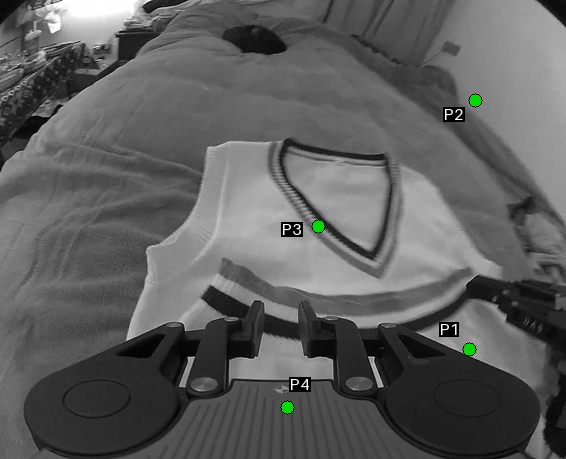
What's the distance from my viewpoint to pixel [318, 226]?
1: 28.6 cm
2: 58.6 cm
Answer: 1
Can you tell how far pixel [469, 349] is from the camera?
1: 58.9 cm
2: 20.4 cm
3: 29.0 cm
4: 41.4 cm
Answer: 2
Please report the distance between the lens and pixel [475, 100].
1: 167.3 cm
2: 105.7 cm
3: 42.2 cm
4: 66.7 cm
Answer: 2
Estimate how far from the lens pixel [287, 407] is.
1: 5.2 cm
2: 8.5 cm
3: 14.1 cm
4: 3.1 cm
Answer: 1
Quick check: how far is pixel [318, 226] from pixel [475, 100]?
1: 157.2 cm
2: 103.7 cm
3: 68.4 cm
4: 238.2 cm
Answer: 1
